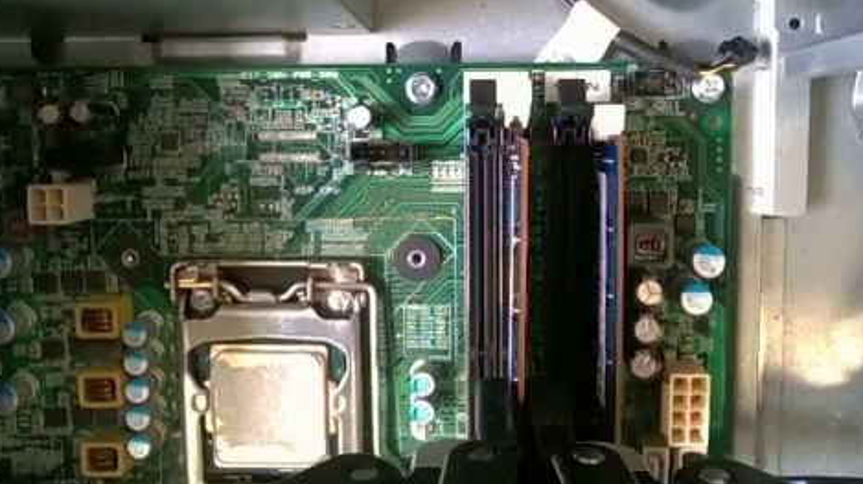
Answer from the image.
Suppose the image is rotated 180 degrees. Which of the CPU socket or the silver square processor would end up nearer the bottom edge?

the CPU socket

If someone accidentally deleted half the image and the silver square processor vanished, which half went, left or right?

left

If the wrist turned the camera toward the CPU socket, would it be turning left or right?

left

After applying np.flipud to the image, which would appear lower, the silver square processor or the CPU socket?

the CPU socket

